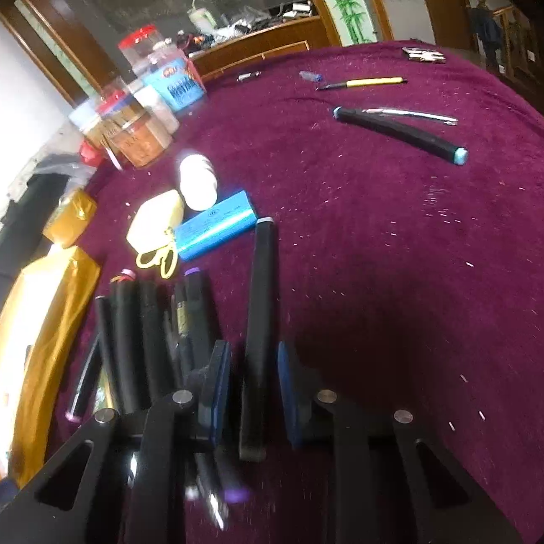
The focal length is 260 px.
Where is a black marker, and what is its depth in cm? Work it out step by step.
Location: (261, 319)
Edge pixels: (245, 338), (277, 340)
Span in the image = sqrt((277 - 245)^2 + (340 - 338)^2) = 32 px
Real span ≈ 1.7 cm
Distance from the camera = focal length * real span / span in the image = 260 * 1.7 / 32 = 13.8 cm
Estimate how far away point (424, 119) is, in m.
0.176
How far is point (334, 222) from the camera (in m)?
0.161
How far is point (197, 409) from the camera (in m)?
0.073
